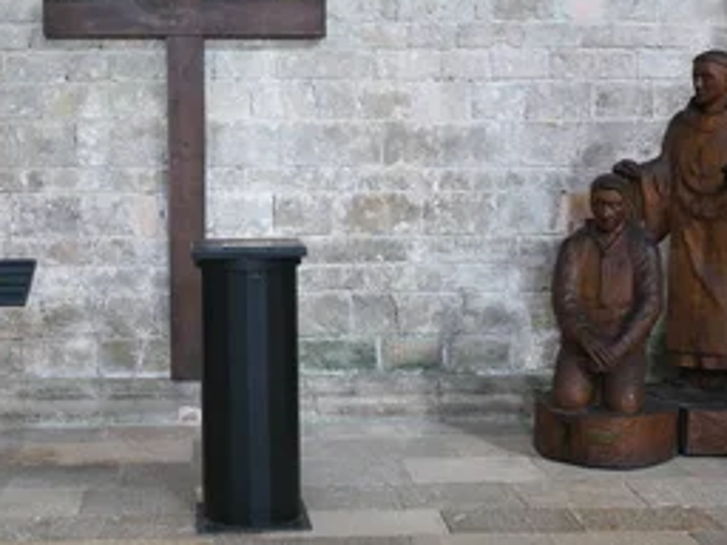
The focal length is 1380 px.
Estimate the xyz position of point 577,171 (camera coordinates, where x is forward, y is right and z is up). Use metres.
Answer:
(7.36, 1.12, 0.53)

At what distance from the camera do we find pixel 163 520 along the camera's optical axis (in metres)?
5.30

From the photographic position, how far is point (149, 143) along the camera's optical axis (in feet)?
23.3

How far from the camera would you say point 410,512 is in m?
5.47

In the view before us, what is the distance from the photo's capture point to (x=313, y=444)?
260 inches

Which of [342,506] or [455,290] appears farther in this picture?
[455,290]

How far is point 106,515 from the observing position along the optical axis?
537 cm

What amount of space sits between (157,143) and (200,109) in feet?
1.00

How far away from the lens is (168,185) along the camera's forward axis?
277 inches

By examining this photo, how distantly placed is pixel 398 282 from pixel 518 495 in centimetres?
185

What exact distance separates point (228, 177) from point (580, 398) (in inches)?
84.9

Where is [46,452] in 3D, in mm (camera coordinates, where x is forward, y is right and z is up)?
(6403, -1473, -839)

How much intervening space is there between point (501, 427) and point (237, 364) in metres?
2.24

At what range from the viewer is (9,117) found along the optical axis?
7.02 metres

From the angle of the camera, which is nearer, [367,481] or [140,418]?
[367,481]

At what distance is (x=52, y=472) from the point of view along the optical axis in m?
6.03

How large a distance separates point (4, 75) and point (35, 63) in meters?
0.17

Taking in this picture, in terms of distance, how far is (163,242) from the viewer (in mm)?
7165

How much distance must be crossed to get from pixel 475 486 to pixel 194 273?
2.02m

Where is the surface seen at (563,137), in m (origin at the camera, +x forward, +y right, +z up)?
(7.33, 1.04, 0.71)

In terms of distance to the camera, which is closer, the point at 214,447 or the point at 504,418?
the point at 214,447
